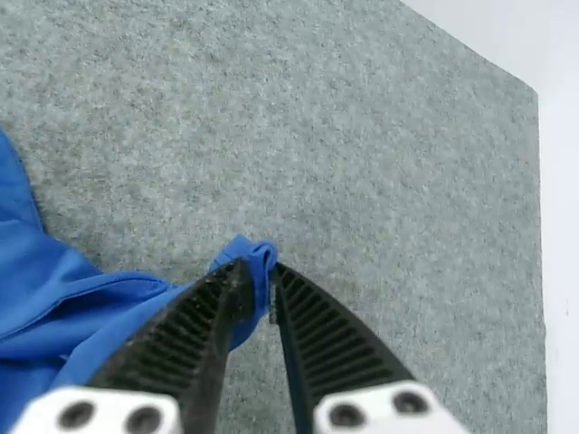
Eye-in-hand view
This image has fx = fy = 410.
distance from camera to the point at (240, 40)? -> 30.9 cm
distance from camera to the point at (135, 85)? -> 26.7 cm
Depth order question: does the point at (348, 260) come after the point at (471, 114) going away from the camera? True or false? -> false
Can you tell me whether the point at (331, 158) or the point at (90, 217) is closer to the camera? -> the point at (90, 217)
